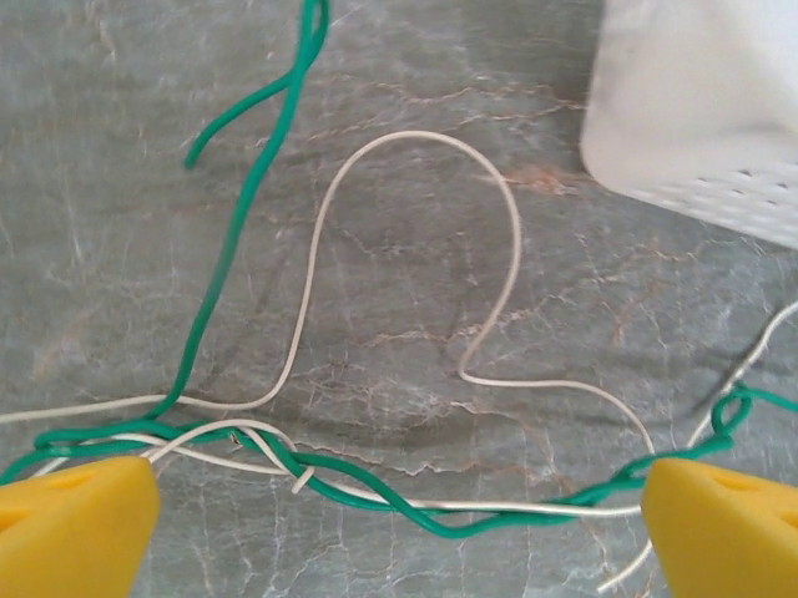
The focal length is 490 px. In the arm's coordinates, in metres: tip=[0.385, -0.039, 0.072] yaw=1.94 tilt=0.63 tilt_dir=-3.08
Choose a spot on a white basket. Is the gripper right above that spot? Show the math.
White basket: pixel (691, 130)
Going straight down, the gripper lands at: (358, 438)
Error right in the image ≈ 0.066 m
Error up in the image ≈ 0.074 m
Image right, in the arm's axes = (cos(yaw), sin(yaw)) = (cos(1.94), sin(1.94)) = (-0.361, 0.933)
Image up, in the arm's axes = (-sin(yaw), cos(yaw)) = (-0.933, -0.361)
Move = error right * image right + error up * image up = 0.066 * (-0.361, 0.933) + 0.074 * (-0.933, -0.361) = (-0.093, 0.035) m
New position = tip + move = (0.385, -0.039) + (-0.093, 0.035) = (0.292, -0.004) m
Length of the move = sqrt((-0.093)^2 + 0.035^2) = 0.099 m
Lined up (within 0.02 m)? 0.099 >= 0.02, so no
